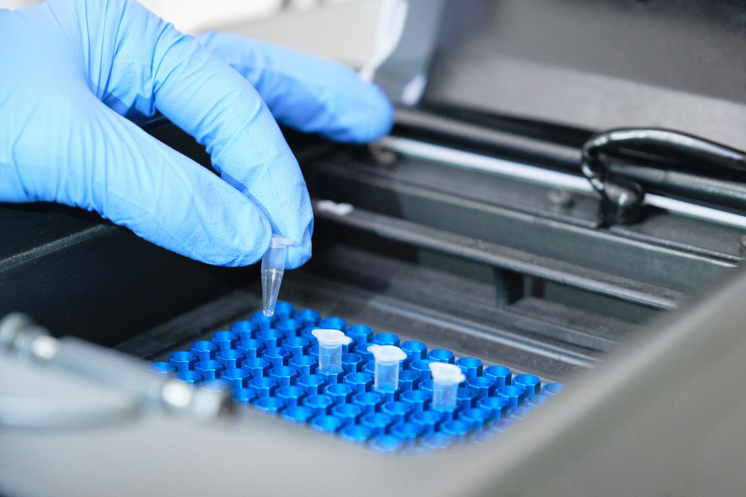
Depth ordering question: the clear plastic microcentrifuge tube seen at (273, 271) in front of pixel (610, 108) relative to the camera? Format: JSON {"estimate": true}
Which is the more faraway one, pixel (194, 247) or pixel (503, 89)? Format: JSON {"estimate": "pixel (503, 89)"}
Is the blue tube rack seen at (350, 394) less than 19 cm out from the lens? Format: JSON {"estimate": false}
